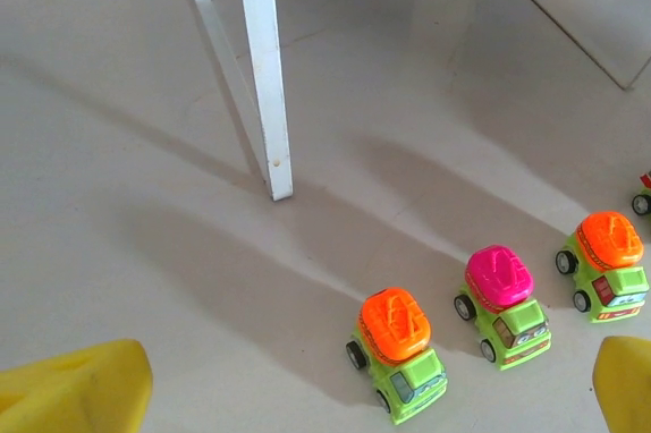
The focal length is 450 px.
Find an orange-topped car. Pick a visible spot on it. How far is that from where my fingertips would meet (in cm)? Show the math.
Where the fingertips would meet: pixel (371, 361), depth: about 9.4 cm
Orange-topped car: pixel (601, 255), depth: about 21.8 cm
Forward = object depth - fingertip depth = 21.8 - 9.4 = 12.4 cm
Right of the fingertips: about 11.6 cm
Down from the fingertips: about -0.5 cm
Straight-line distance = sqrt(forward^2 + right^2 + down^2) = sqrt(12.4^2 + 11.6^2 + (-0.5)^2) = 17.0 cm
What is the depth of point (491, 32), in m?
0.368
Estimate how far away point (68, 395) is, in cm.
7.1
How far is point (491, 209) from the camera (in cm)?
26.6
